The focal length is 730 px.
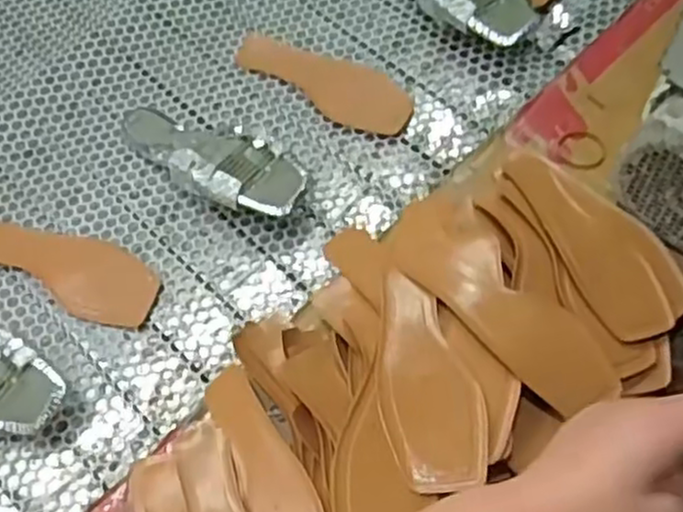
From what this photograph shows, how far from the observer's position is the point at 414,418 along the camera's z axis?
0.549m

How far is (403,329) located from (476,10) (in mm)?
398

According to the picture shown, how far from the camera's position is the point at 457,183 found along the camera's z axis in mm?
721

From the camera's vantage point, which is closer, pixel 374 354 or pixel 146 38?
pixel 374 354

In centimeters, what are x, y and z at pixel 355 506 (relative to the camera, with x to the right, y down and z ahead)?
(1.0, 18.0, 51.3)

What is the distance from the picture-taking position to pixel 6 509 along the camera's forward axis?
0.623m

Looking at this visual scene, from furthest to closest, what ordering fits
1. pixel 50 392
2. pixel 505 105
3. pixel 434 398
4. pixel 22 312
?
pixel 505 105
pixel 22 312
pixel 50 392
pixel 434 398

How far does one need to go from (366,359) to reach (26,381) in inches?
11.90

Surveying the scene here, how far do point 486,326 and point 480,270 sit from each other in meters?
0.056

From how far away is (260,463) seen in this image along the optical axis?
1.915 ft

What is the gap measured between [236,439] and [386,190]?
302 mm

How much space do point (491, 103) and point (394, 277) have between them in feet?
0.899

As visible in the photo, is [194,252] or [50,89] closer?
[194,252]

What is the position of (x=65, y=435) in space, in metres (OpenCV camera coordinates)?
(-0.252, 0.164, 0.651)

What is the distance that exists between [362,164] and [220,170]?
15.3 centimetres

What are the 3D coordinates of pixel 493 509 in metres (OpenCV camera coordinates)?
(0.074, 0.124, 0.349)

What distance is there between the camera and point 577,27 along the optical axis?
843mm

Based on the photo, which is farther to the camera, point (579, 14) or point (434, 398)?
point (579, 14)

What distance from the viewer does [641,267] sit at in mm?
650

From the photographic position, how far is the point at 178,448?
23.90 inches

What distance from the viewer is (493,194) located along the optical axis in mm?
701

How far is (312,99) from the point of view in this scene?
2.670ft

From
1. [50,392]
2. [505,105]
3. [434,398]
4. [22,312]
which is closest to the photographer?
[434,398]
